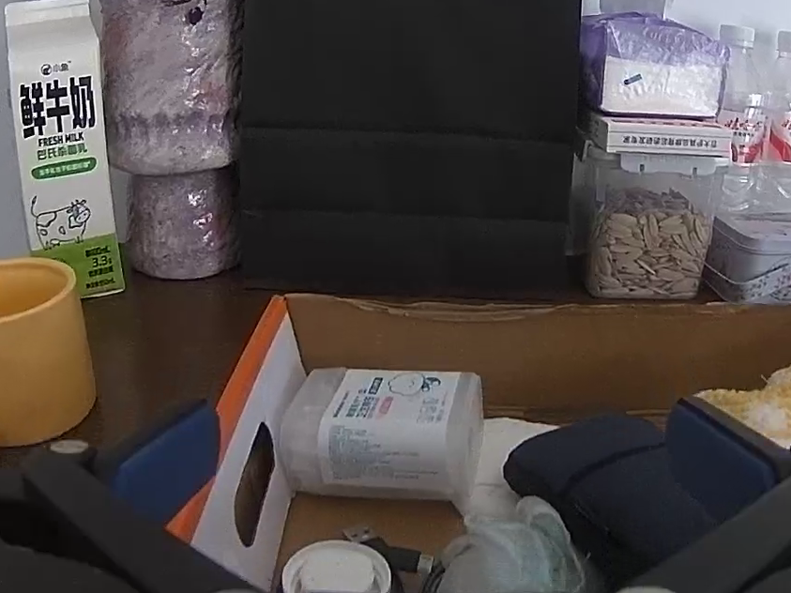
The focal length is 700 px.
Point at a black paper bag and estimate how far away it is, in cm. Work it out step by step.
Location: (412, 75)
Endpoints: (245, 23), (577, 36)
Size in pixels = sqrt((577 - 245)^2 + (36 - 23)^2) = 332 px
Real size: about 24.5 cm
Depth = focal length * real size / size in pixels = 700 * 24.5 / 332 = 51.7 cm
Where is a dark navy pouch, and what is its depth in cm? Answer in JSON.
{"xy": [623, 483], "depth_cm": 22.6}
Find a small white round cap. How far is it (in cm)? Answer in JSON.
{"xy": [337, 572], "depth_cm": 23.9}
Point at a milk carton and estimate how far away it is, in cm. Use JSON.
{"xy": [60, 145], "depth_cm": 45.9}
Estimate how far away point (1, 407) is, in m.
0.301
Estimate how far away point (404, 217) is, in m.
0.531
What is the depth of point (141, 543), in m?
0.067
